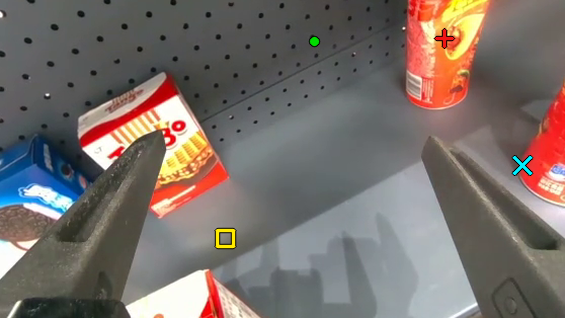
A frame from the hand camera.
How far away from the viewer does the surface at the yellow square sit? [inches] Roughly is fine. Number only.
13
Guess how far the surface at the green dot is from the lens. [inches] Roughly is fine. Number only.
15
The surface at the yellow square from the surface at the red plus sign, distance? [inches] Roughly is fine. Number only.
11
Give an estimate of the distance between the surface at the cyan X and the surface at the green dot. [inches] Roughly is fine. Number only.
9
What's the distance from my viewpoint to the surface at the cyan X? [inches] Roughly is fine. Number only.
12
